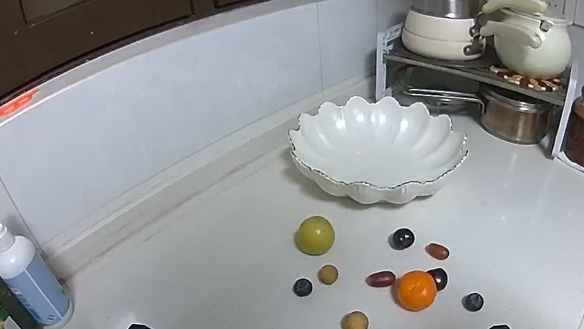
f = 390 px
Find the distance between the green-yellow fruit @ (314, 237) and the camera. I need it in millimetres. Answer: The camera is 478 mm from the green-yellow fruit @ (314, 237).
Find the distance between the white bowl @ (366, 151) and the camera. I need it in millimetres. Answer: The camera is 665 mm from the white bowl @ (366, 151).
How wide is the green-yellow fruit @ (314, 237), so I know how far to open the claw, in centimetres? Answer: I'd say 4.9 cm.
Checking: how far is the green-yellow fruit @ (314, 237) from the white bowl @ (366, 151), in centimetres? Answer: Estimated: 24.9 cm.
